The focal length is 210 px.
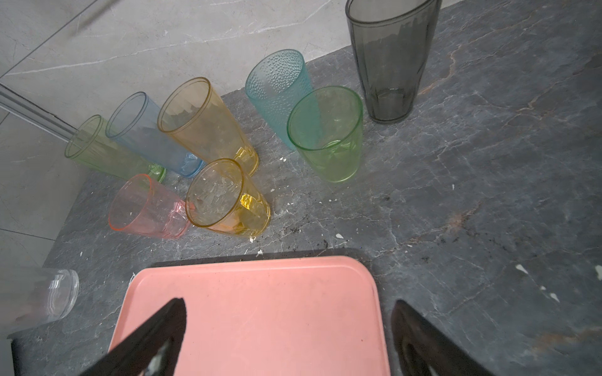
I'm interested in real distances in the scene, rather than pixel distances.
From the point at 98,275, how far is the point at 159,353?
476 mm

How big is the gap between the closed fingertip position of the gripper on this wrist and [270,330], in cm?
18.2

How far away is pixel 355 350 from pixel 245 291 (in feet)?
0.465

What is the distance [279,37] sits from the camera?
414 millimetres

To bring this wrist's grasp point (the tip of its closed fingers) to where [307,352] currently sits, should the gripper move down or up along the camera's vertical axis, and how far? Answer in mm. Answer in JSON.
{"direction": "down", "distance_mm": 110}

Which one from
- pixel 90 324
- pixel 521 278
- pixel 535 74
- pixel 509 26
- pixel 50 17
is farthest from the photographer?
pixel 50 17

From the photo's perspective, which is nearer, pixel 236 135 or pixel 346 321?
pixel 346 321

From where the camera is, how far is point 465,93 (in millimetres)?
272

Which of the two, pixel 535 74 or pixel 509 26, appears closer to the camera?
pixel 535 74

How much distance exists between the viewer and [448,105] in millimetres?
274

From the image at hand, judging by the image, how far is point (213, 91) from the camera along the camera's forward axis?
0.259m

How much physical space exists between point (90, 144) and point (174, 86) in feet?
0.806

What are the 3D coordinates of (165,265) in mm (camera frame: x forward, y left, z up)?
(352, 203, -120)

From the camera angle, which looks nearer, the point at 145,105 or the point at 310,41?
the point at 145,105

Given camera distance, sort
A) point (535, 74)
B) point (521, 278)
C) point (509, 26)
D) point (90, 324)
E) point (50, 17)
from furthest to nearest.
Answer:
point (50, 17)
point (90, 324)
point (509, 26)
point (535, 74)
point (521, 278)

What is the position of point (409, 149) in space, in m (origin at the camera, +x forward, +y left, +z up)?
(0.270, -0.156, 0.047)

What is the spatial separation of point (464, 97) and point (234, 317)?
1.288 feet

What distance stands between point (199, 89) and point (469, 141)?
13.36 inches

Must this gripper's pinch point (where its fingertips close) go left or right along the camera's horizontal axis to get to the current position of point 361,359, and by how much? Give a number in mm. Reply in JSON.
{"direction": "right", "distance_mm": 72}

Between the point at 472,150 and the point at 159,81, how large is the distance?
614 millimetres

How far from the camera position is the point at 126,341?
2.76 inches

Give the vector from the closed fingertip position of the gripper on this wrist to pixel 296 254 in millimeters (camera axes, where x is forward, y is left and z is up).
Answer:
(177, -12, -30)

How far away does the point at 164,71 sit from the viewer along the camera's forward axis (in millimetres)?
483

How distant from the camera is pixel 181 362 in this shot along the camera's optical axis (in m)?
0.269

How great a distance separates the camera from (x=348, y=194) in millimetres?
277

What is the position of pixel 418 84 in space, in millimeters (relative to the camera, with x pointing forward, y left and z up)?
(244, -152, 113)

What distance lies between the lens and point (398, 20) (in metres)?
0.179
